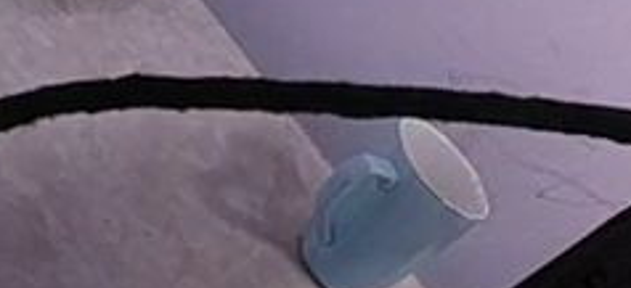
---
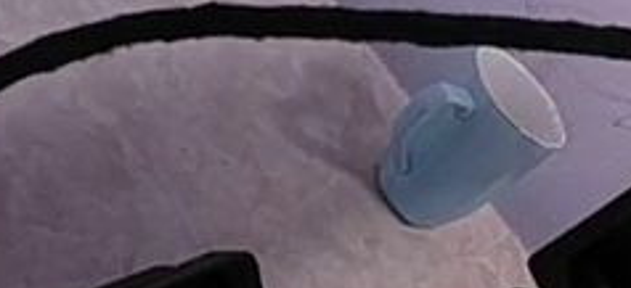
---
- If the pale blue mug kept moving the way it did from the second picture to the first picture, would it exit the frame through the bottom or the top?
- The bottom.
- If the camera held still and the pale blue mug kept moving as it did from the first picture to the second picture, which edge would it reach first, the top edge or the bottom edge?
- The top edge.
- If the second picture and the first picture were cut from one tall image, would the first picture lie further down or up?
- Up.
